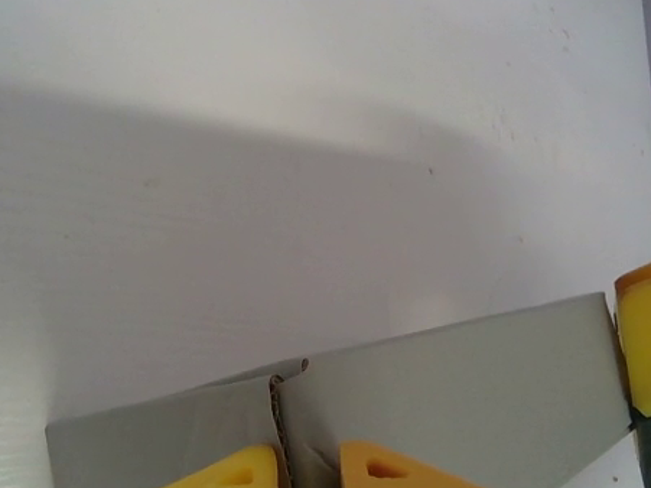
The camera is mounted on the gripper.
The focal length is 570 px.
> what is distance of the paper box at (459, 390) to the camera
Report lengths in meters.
About 0.120 m
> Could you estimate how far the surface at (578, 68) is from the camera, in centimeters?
About 46.3 cm
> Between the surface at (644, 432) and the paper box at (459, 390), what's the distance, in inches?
About 3.8 in
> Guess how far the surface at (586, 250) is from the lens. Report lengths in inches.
About 17.1 in
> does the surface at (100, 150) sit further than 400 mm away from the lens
No
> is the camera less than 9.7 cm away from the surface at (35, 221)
No
